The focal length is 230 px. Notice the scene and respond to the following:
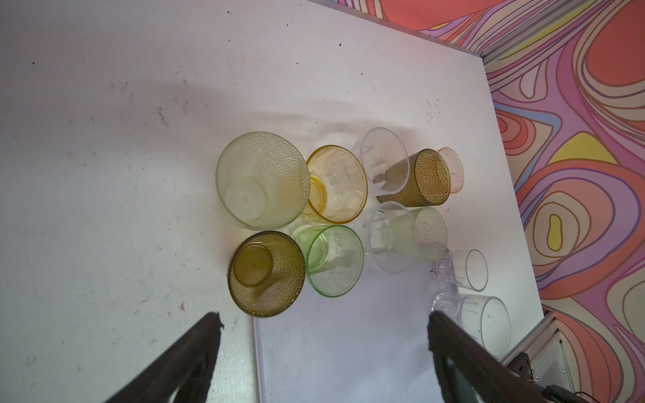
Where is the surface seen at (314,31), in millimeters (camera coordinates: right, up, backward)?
(-14, 263, -378)

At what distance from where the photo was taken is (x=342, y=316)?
1.072ft

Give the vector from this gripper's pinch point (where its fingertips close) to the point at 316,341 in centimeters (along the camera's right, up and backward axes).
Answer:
(-0.9, -12.8, -20.7)

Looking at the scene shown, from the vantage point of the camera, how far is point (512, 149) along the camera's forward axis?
27.08 inches

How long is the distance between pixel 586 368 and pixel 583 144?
0.58 m

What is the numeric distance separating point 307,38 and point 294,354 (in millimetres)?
438

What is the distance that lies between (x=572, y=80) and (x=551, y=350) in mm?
673

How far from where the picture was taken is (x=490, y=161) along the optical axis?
0.61 metres

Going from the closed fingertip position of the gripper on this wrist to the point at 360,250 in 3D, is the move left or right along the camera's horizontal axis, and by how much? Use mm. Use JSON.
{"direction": "right", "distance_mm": 43}

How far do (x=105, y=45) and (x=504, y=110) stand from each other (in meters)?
0.91

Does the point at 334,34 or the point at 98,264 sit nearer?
the point at 98,264

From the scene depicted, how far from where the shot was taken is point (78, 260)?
0.21 meters

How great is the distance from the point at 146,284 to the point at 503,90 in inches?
36.98

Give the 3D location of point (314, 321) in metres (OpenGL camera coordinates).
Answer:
(-0.011, -0.157, -0.306)

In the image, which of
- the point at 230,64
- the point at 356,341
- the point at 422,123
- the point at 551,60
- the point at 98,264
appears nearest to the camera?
the point at 98,264

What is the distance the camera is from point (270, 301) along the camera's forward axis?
0.23 meters

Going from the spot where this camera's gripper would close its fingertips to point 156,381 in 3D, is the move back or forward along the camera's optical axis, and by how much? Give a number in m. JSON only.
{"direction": "back", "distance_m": 0.034}

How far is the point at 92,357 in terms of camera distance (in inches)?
7.98

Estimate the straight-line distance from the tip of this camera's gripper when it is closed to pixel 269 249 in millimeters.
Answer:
196

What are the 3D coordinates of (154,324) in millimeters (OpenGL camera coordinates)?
(-169, -118, -226)

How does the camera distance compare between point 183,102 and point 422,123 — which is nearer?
point 183,102

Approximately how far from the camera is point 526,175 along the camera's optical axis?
26.39 inches

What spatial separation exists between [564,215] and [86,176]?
3.218ft

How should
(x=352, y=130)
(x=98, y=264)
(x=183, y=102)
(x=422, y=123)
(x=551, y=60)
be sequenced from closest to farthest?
(x=98, y=264) < (x=183, y=102) < (x=352, y=130) < (x=422, y=123) < (x=551, y=60)

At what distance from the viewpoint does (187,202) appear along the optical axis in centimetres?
25.5

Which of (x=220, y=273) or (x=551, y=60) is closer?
(x=220, y=273)

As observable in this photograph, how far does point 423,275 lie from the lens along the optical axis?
0.41 metres
